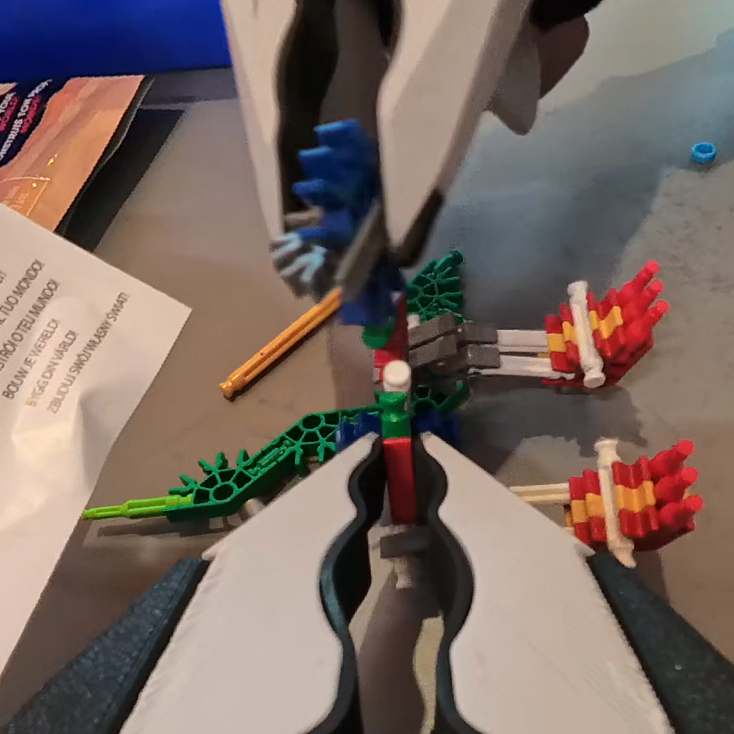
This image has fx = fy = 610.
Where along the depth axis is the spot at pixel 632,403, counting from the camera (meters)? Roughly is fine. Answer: Roughly 0.20 meters.
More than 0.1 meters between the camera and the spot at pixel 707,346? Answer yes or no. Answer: yes
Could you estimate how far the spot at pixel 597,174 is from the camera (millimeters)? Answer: It's about 274 millimeters away.
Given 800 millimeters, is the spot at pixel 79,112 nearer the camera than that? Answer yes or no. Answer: yes
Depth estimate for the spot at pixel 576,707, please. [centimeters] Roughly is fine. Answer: I'd estimate 6 centimeters.
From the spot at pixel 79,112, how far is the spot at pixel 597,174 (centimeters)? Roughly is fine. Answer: Close to 23 centimeters.
